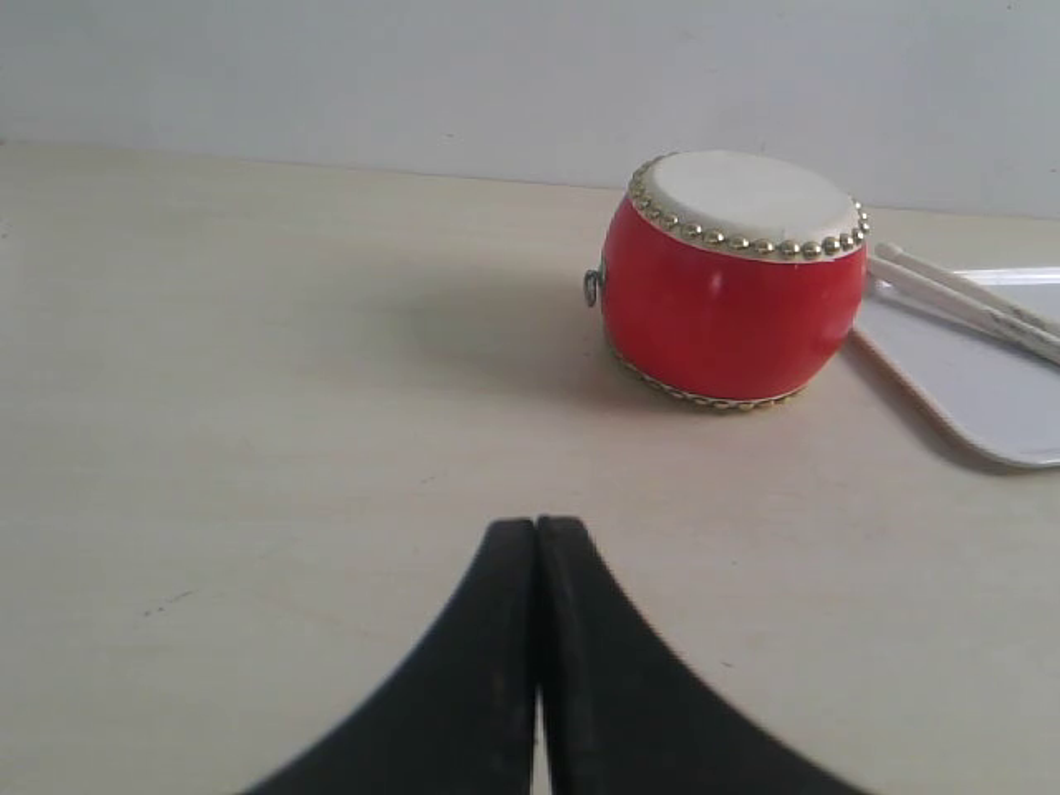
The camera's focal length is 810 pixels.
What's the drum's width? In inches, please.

5.2in

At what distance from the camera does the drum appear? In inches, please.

15.1in

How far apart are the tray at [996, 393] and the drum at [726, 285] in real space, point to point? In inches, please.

8.0in

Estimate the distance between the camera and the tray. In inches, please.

18.6in

